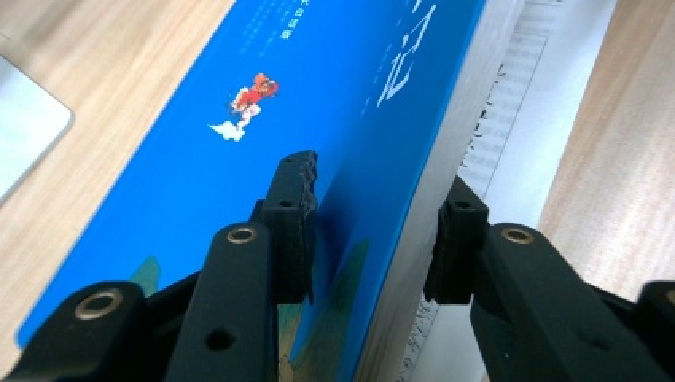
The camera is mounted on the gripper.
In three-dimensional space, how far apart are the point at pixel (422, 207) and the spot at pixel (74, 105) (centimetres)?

25.7

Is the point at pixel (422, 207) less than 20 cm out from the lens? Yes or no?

Yes.

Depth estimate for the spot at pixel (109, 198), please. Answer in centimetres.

18.4

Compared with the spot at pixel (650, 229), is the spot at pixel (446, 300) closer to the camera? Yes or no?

Yes.

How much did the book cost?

The photo can't show its price.

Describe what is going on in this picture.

A black two-fingered gripper is positioned around the edge of a blue book with white lettering and a small red and white figure on its cover. The book is on a light wood-grain table, with a printed white sheet to its right. The rounded corner of a pale, flat object shows at the left.

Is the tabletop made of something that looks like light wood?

Yes, the surface has a pale wood-grain look.

